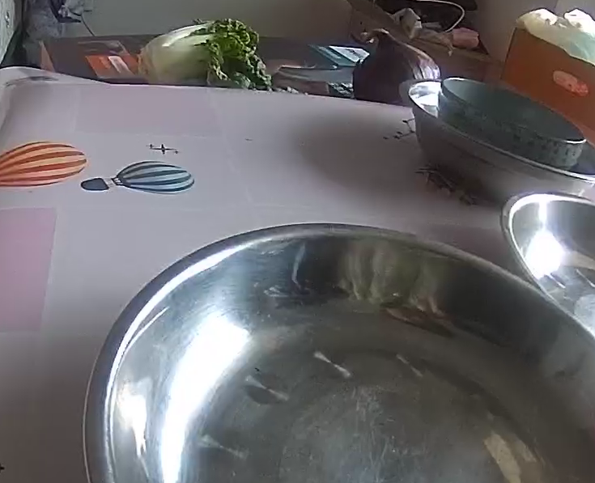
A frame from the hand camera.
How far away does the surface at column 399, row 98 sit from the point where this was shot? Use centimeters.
64.1 centimeters
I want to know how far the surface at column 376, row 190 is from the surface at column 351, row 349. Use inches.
7.5 inches
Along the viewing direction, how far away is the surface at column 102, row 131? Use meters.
0.389 meters
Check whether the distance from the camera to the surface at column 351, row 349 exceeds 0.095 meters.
Yep
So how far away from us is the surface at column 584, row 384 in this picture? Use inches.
8.0 inches
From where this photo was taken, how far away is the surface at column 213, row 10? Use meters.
1.804 meters
